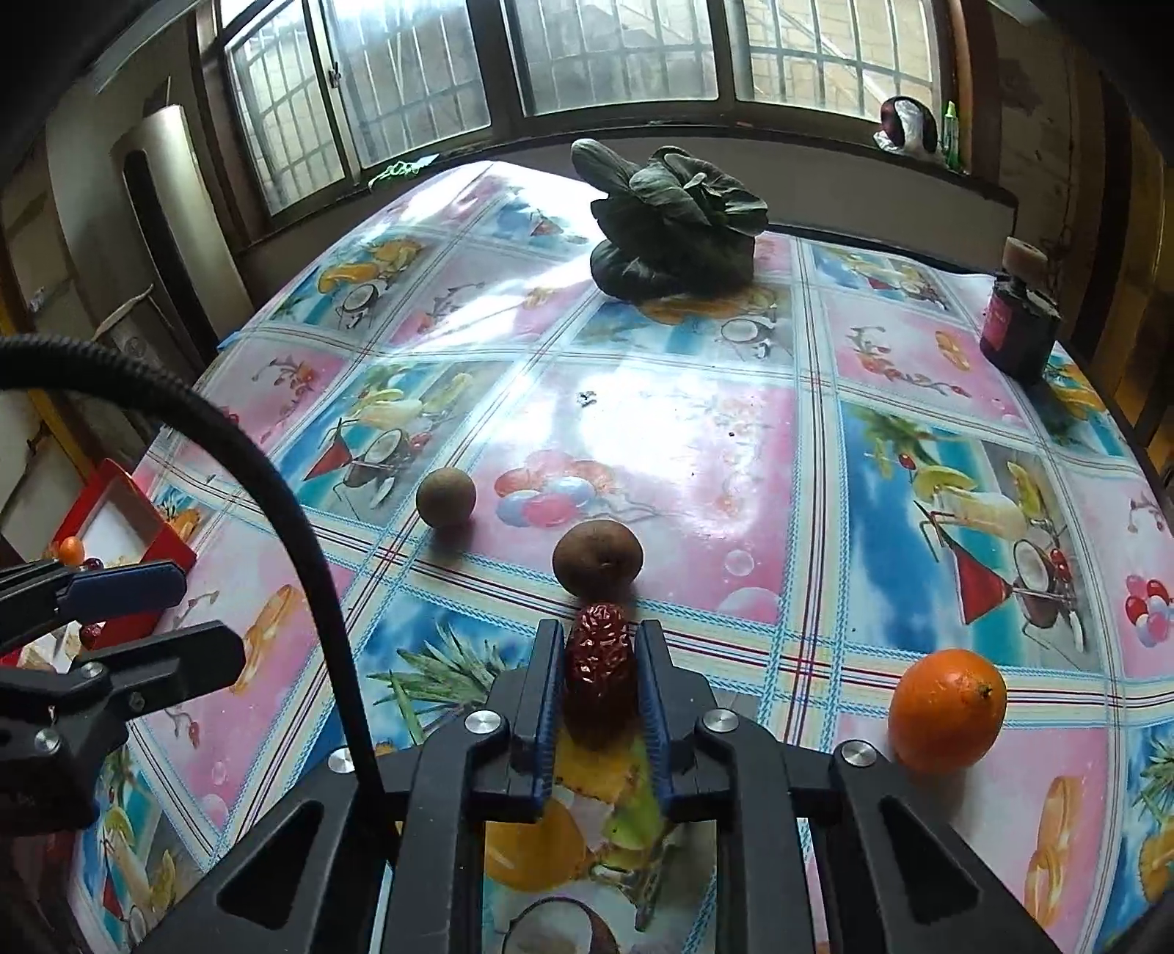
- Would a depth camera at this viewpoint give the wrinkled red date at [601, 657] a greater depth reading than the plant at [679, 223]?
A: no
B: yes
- A
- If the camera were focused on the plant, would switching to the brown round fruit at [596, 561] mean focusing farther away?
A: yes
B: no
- B
